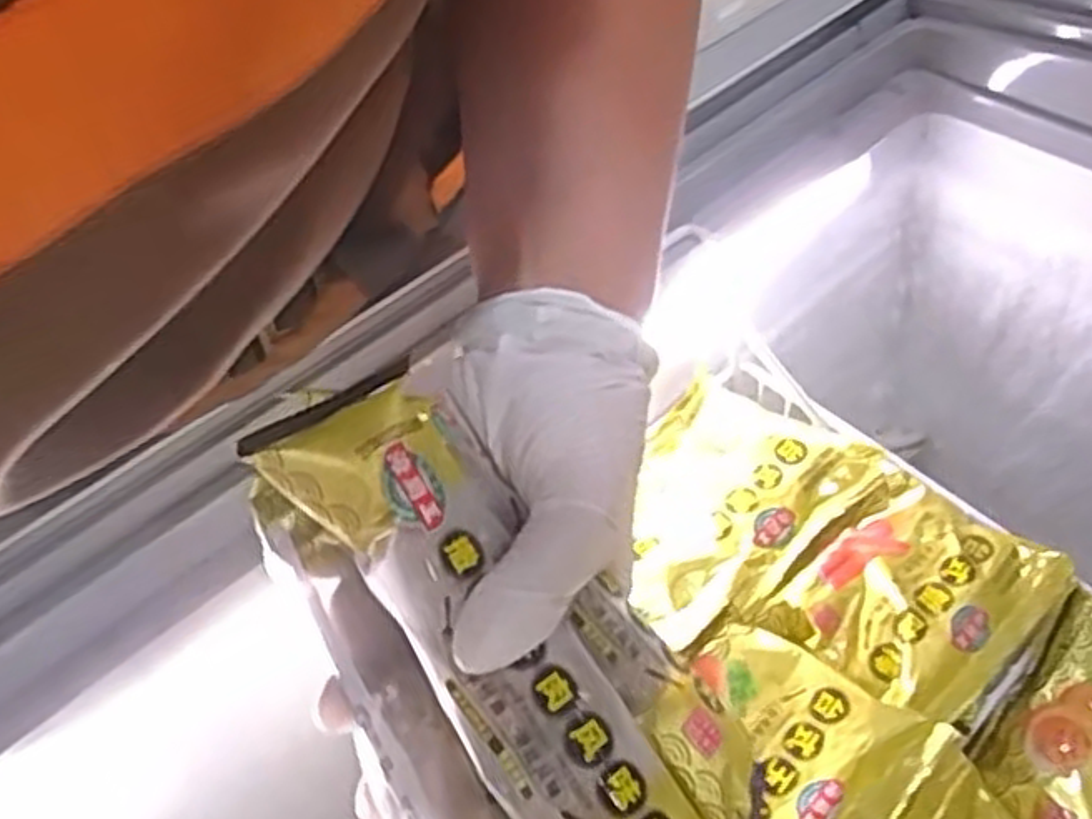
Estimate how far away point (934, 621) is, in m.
0.467
